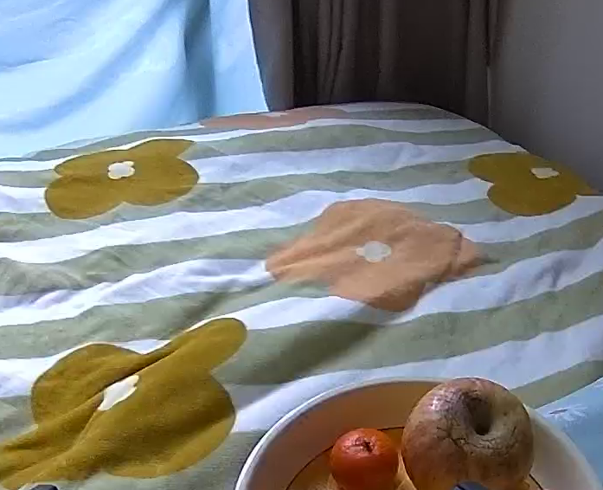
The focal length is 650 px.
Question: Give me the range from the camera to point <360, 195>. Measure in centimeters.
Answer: 103.5 cm

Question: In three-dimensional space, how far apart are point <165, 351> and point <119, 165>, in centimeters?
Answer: 49.7 cm

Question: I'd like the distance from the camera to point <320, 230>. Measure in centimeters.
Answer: 94.3 cm

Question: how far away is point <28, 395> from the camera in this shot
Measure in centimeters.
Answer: 67.1 cm

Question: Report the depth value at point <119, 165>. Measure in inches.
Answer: 43.2 in

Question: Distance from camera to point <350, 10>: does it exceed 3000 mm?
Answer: No

